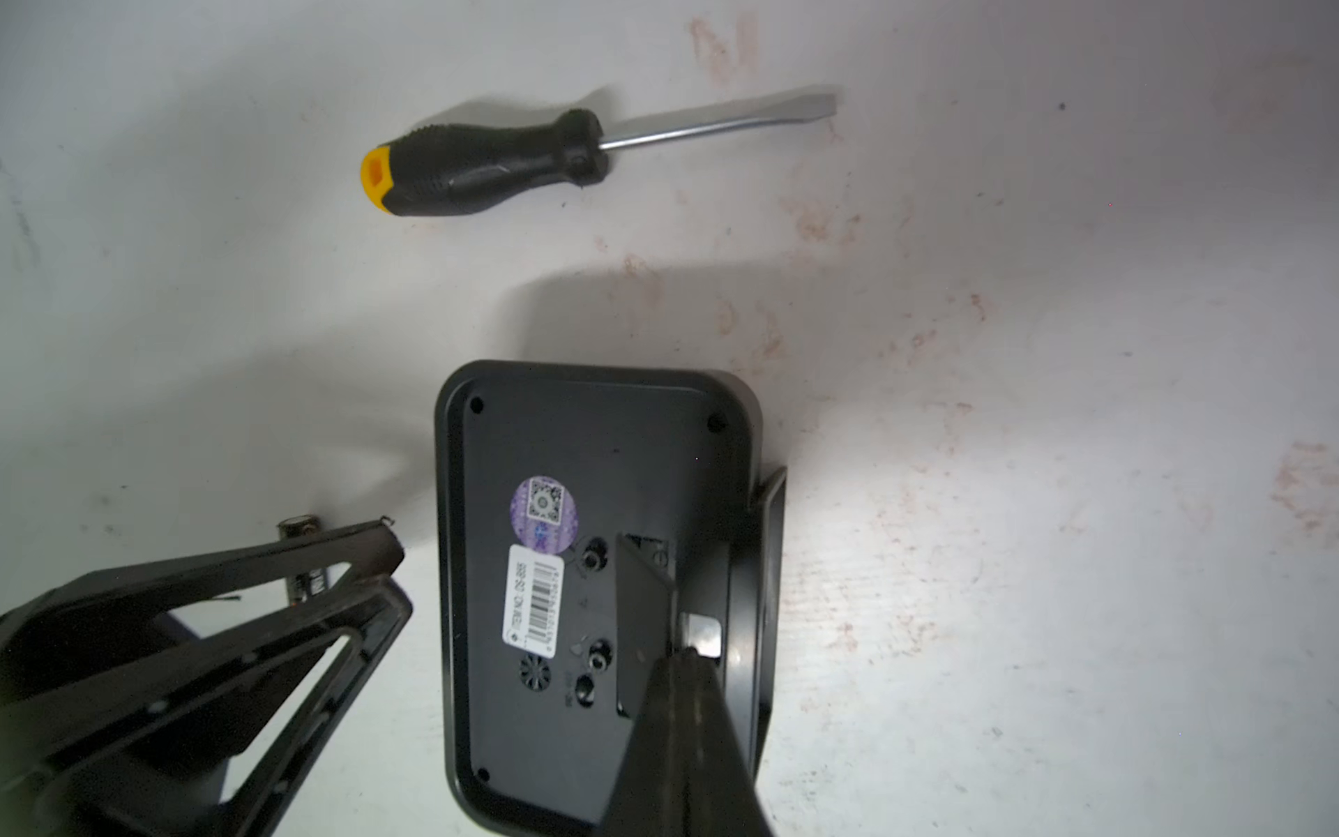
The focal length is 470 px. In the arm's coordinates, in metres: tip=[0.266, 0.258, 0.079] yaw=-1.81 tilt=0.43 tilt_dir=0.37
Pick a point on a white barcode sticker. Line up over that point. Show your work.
White barcode sticker: pixel (532, 568)
Spot straight below the gripper: (708, 599)
Gap right in the picture ≈ -0.057 m
Gap up in the picture ≈ 0.001 m
Picture right, in the arm's axes = (cos(yaw), sin(yaw)) = (cos(-1.81), sin(-1.81)) = (-0.237, -0.972)
Picture up, in the arm's axes = (-sin(yaw), cos(yaw)) = (0.972, -0.237)
Move = gap right · picture right + gap up · picture up = -0.057 · (-0.237, -0.972) + 0.001 · (0.972, -0.237) = (0.014, 0.055) m
New position = tip + move = (0.266, 0.258) + (0.014, 0.055) = (0.280, 0.313) m
Length of the move = √(0.014² + 0.055²) = 0.057 m
Already lined up (within 0.02 m)? 0.057 ≥ 0.02, so no
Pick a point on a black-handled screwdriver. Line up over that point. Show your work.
Black-handled screwdriver: pixel (448, 169)
Spot straight below the gripper: (708, 599)
Gap right in the picture ≈ -0.091 m
Gap up in the picture ≈ 0.118 m
Picture right, in the arm's axes = (cos(yaw), sin(yaw)) = (cos(-1.81), sin(-1.81)) = (-0.237, -0.972)
Picture up, in the arm's axes = (-sin(yaw), cos(yaw)) = (0.972, -0.237)
Move = gap right · picture right + gap up · picture up = -0.091 · (-0.237, -0.972) + 0.118 · (0.972, -0.237) = (0.136, 0.060) m
New position = tip + move = (0.266, 0.258) + (0.136, 0.060) = (0.402, 0.318) m
Length of the move = √(0.136² + 0.060²) = 0.149 m
Already lined up (within 0.02 m)? 0.149 ≥ 0.02, so no
